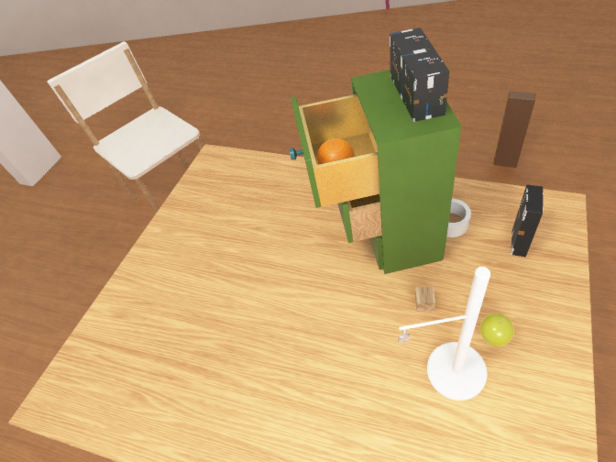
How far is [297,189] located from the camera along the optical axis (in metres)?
1.400

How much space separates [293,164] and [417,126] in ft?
2.280

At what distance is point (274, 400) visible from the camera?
1.000 meters

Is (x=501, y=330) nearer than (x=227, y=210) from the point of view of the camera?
Yes

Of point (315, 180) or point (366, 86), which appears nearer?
point (315, 180)

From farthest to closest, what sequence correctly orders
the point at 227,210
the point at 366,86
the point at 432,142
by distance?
the point at 227,210, the point at 366,86, the point at 432,142

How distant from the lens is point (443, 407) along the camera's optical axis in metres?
0.923

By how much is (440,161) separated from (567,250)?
20.20 inches

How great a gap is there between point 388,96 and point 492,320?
54.0 centimetres

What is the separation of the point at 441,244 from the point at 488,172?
65.29 inches

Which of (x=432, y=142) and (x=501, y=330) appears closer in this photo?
(x=432, y=142)

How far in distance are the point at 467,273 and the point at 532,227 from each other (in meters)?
0.195

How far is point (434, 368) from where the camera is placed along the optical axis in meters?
0.963

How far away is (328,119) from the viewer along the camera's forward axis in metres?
1.011

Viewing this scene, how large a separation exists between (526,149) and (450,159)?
6.731 feet

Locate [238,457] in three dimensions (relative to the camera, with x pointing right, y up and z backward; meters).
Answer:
(-0.143, -0.473, -0.939)

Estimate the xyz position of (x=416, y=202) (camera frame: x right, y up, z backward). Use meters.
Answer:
(0.238, 0.064, -0.951)

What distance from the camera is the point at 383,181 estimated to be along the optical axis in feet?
2.913

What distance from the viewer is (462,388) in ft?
3.040

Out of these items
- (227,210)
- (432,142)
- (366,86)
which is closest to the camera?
(432,142)

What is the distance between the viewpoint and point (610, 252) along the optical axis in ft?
6.802

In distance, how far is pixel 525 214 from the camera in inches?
39.19

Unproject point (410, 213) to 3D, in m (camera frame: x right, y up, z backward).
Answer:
(0.230, 0.040, -0.976)
